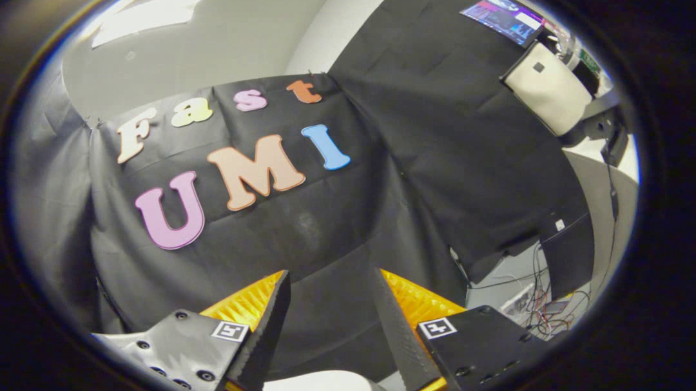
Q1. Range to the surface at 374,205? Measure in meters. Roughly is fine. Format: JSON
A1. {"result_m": 0.95}

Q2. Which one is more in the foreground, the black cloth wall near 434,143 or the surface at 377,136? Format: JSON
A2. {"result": "black cloth wall near 434,143"}

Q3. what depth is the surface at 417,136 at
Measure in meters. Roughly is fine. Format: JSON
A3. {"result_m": 1.08}

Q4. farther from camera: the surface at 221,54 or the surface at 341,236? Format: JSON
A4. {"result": "surface at 221,54"}

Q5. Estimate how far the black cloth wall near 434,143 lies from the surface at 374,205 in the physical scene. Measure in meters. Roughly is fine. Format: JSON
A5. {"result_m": 0.51}

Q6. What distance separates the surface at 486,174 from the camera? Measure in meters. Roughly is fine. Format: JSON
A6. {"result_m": 0.89}

